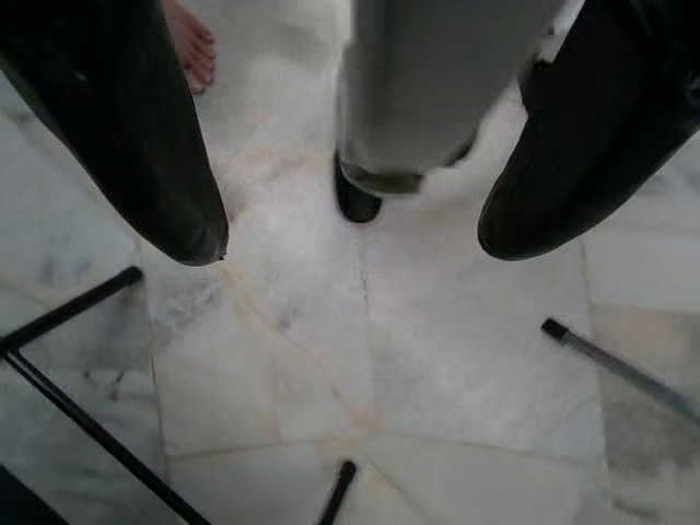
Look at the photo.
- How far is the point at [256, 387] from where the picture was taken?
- 62.0 cm
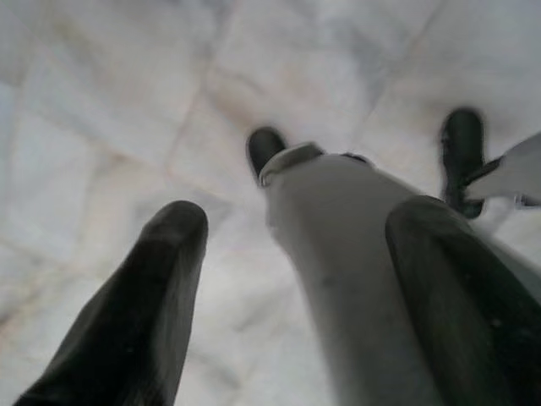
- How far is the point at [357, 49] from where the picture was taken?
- 52.4 cm
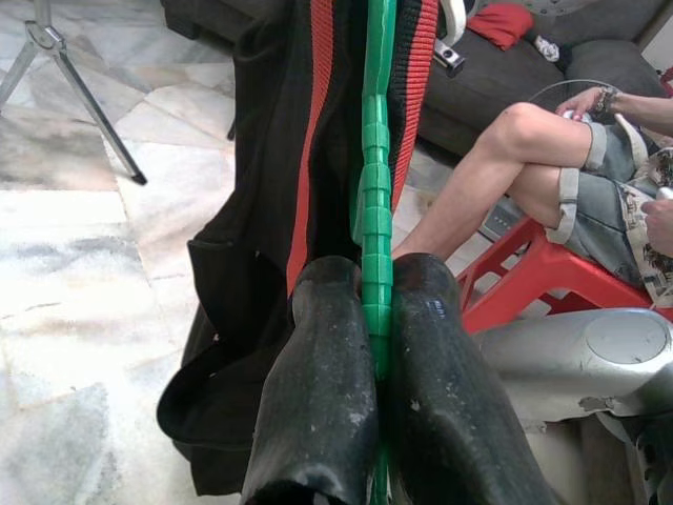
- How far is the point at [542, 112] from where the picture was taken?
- 75.7 cm
